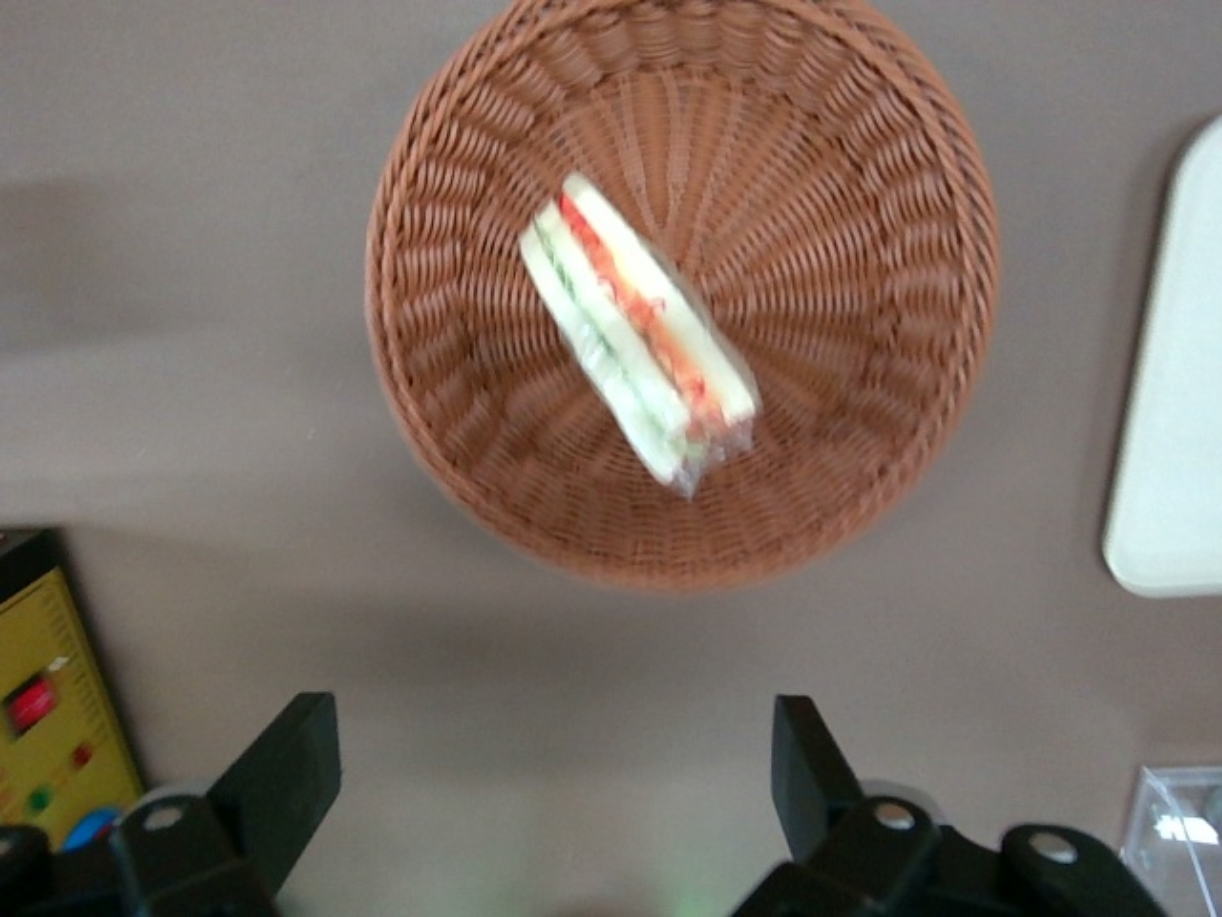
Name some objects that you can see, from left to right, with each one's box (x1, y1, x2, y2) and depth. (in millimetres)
yellow electronic board: [0, 533, 143, 848]; 449 mm
brown wicker basket: [367, 0, 997, 590]; 362 mm
wrapped sandwich: [521, 174, 760, 497]; 291 mm
white plastic tray: [1104, 118, 1222, 598]; 438 mm

